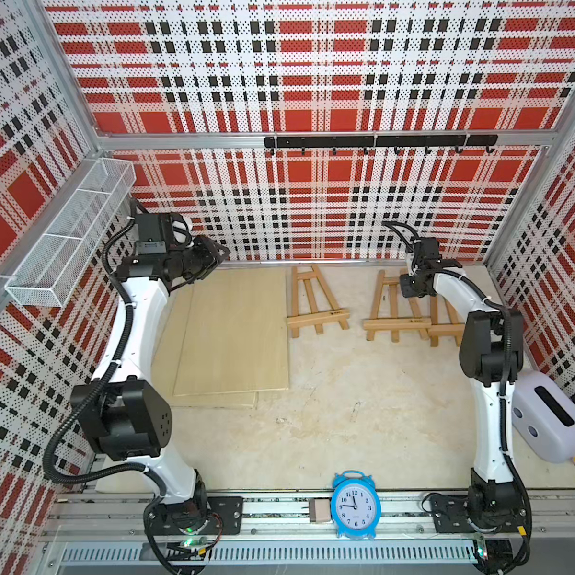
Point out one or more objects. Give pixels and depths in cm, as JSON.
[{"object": "black hook rail", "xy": [332, 144], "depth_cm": 90.1}, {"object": "blue alarm clock", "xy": [356, 501], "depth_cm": 74.4}, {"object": "white wire basket", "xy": [47, 276], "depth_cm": 69.4}, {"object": "aluminium base rail", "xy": [278, 538], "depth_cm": 72.4}, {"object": "small beige box", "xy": [319, 509], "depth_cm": 74.2}]
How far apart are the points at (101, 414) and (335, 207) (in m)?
0.860
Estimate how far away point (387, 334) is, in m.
1.054
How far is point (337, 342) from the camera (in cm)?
105.1
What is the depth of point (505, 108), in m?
0.869
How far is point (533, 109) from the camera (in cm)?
87.3
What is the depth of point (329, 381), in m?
0.953
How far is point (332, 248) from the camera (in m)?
1.270
